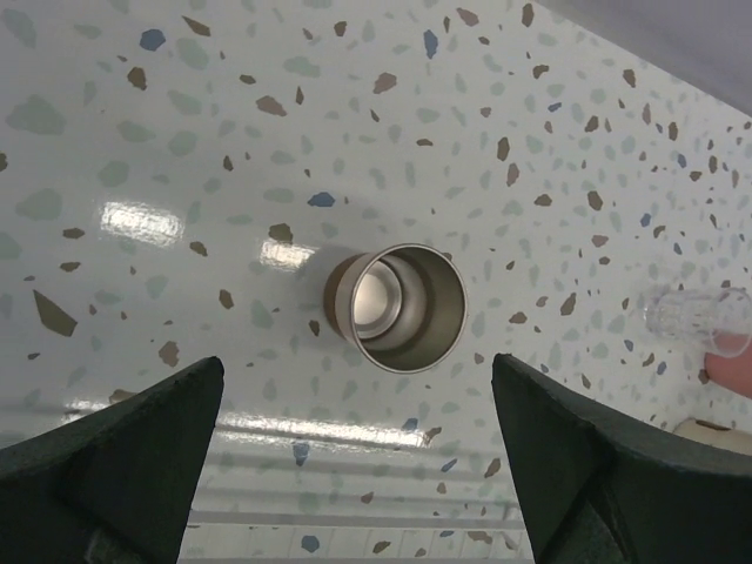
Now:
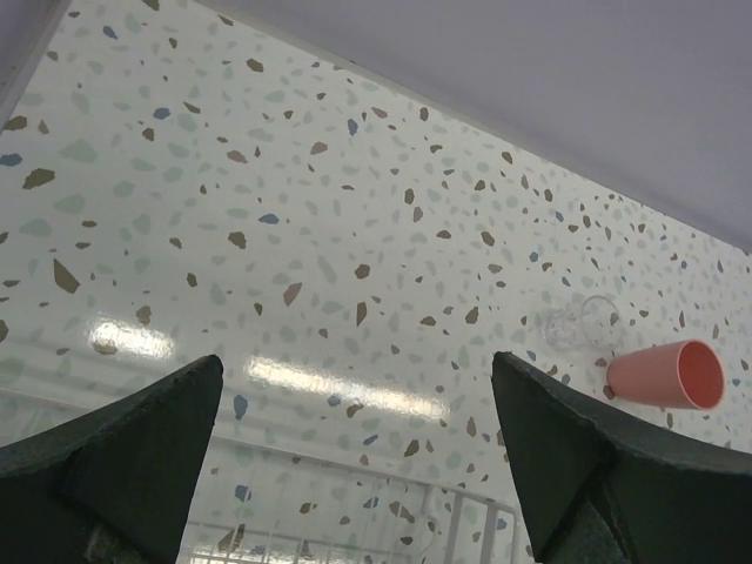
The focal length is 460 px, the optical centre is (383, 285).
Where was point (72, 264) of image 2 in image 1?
[60, 296]
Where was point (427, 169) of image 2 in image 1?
[527, 105]
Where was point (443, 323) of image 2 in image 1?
[535, 318]
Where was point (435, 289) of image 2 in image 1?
[528, 276]
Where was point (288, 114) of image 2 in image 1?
[340, 28]
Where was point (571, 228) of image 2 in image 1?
[693, 176]
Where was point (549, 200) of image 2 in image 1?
[673, 138]
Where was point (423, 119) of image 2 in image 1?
[526, 23]
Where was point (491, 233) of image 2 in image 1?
[600, 192]
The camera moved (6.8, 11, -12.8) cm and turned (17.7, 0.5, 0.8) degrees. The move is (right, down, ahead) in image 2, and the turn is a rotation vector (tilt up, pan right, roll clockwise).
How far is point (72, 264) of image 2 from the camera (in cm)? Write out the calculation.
Match in image 1: (60, 296)
Lens distortion: small
Corrected for the turn = (60, 296) rotated by (-17.7, -0.5, -0.8) degrees = (36, 450)
Shift in y = 450 - 264 = 186 px
Pixels from centre = 450 - 285 = 165 px
Depth = (focal length * move down - pixels from centre * move ahead) / shift = (460 * 11 - 165 * (-12.8)) / 186 = (5060 - (-2112)) / 186 = 7172 / 186 = 38.6 cm
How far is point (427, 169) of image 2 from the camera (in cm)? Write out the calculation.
Match in image 1: (527, 105)
Lens distortion: small
Corrected for the turn = (527, 105) rotated by (-17.7, -0.5, -0.8) degrees = (512, 254)
Shift in x = 512 - 427 = 85 px
Pixels from centre = 512 - 383 = 129 px
Depth = (focal length * move right - pixels from centre * move ahead) / shift = (460 * 6.8 - 129 * (-12.8)) / 85 = (3128 - (-1651.2)) / 85 = 4779.2 / 85 = 56.2 cm
